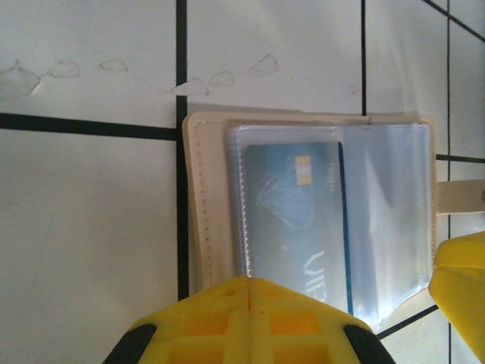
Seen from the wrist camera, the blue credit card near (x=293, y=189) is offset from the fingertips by 0.018 meters right.
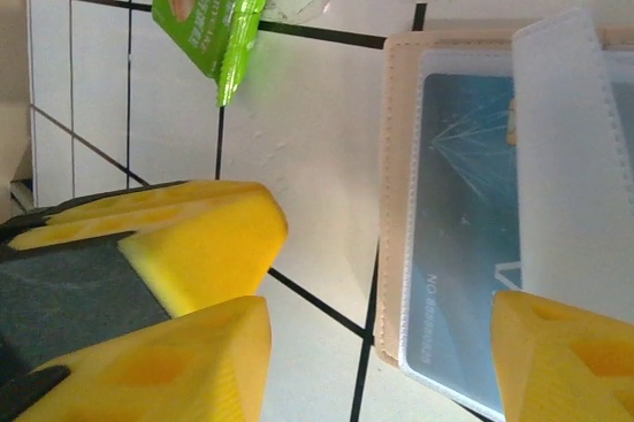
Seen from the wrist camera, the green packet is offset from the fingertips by 0.065 meters left.
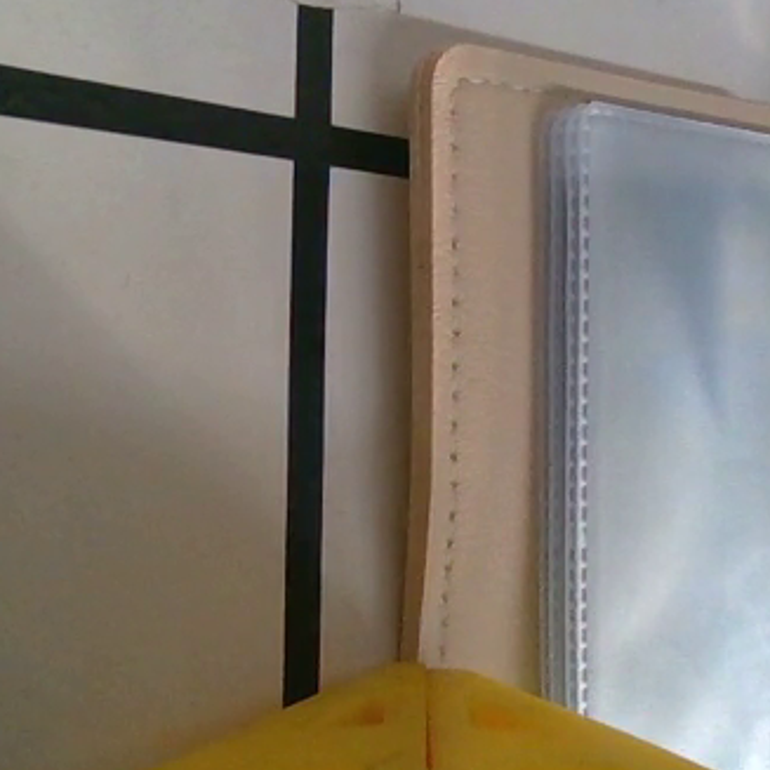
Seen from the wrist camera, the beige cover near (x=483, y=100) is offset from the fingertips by 0.007 meters right.
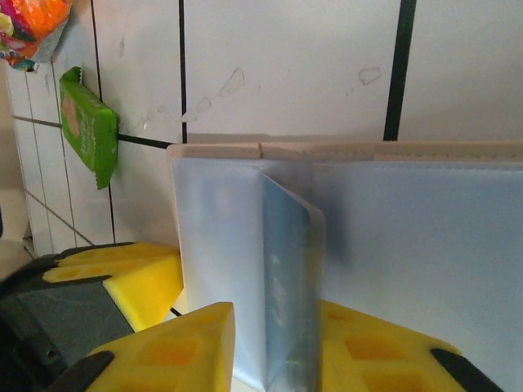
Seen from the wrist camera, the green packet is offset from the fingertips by 0.107 meters left.
